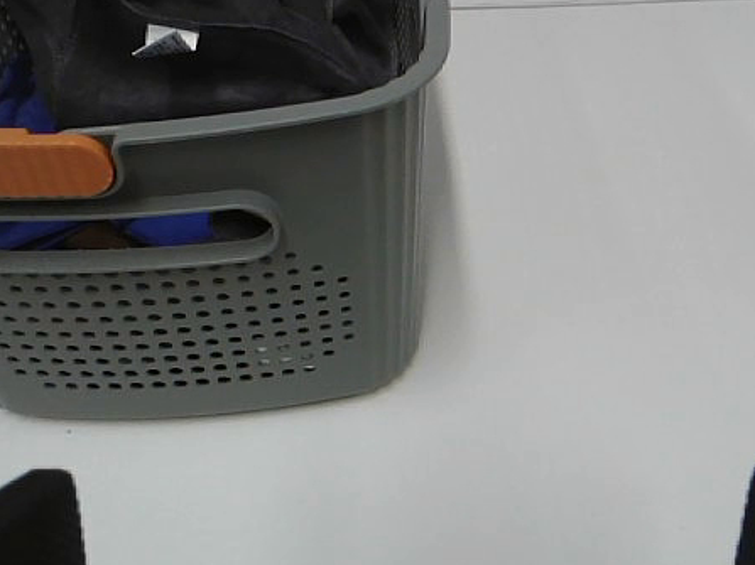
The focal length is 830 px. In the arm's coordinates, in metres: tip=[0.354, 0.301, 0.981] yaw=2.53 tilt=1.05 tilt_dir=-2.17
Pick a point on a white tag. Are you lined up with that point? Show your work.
White tag: pixel (166, 41)
Spot straight below the gripper: below the image
Error right in the image ≈ -0.125 m
Error up in the image ≈ 0.321 m
Image right, in the arm's axes = (cos(yaw), sin(yaw)) = (cos(2.53), sin(2.53)) = (-0.819, 0.574)
Image up, in the arm's axes = (-sin(yaw), cos(yaw)) = (-0.574, -0.819)
Move = error right * image right + error up * image up = -0.125 * (-0.819, 0.574) + 0.321 * (-0.574, -0.819) = (-0.082, -0.335) m
New position = tip + move = (0.354, 0.301) + (-0.082, -0.335) = (0.272, -0.034) m
Length of the move = sqrt((-0.082)^2 + (-0.335)^2) = 0.345 m
Lined up (within 0.02 m)? 0.345 >= 0.02, so no
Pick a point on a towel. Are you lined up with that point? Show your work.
Towel: pixel (215, 26)
Spot straight below the gripper: below the image
Error right in the image ≈ -0.103 m
Error up in the image ≈ 0.336 m
Image right, in the arm's axes = (cos(yaw), sin(yaw)) = (cos(2.53), sin(2.53)) = (-0.819, 0.574)
Image up, in the arm's axes = (-sin(yaw), cos(yaw)) = (-0.574, -0.819)
Move = error right * image right + error up * image up = -0.103 * (-0.819, 0.574) + 0.336 * (-0.574, -0.819) = (-0.109, -0.334) m
New position = tip + move = (0.354, 0.301) + (-0.109, -0.334) = (0.245, -0.033) m
Length of the move = sqrt((-0.109)^2 + (-0.334)^2) = 0.351 m
Lined up (within 0.02 m)? 0.351 >= 0.02, so no
